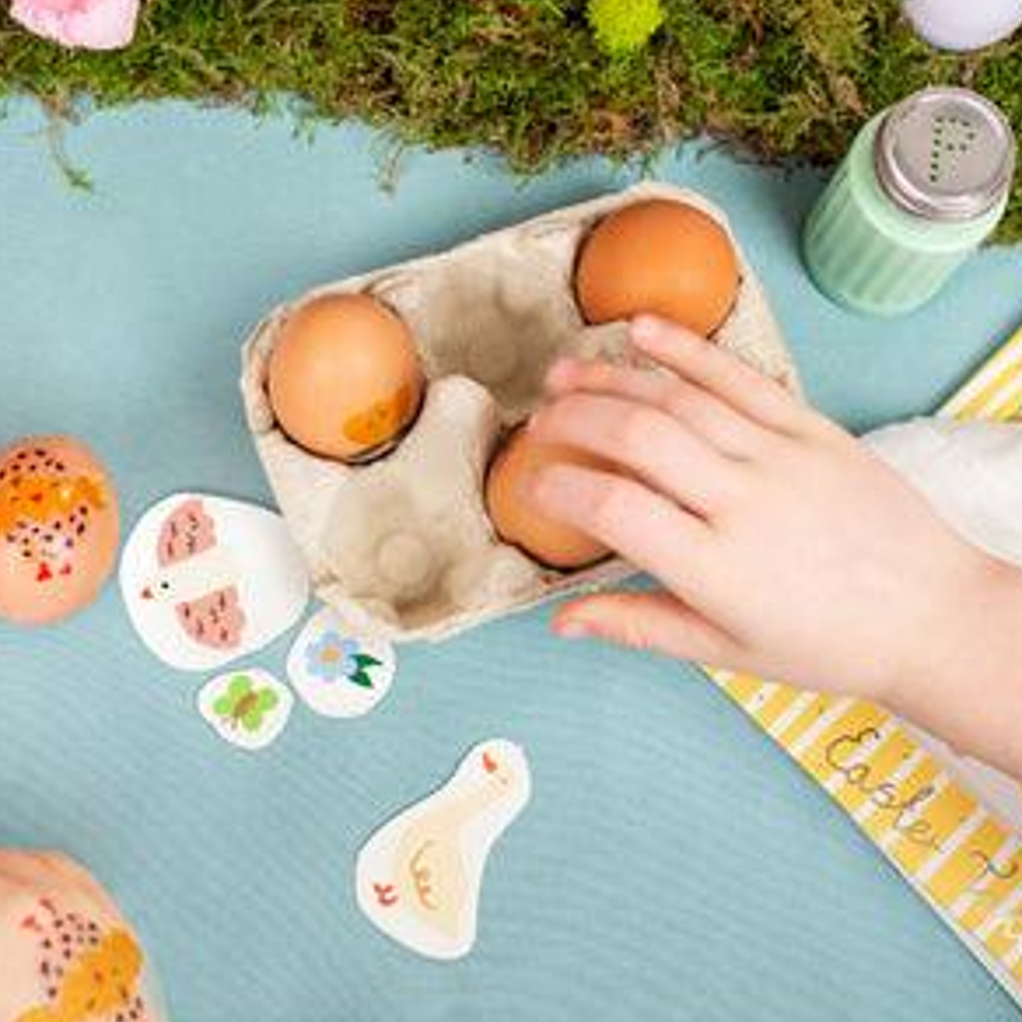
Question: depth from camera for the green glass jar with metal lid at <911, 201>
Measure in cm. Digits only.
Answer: 62.4

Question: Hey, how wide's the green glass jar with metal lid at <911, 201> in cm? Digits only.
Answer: 4.3

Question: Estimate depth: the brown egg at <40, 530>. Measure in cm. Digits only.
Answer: 62.9

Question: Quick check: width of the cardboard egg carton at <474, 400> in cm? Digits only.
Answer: 11.9

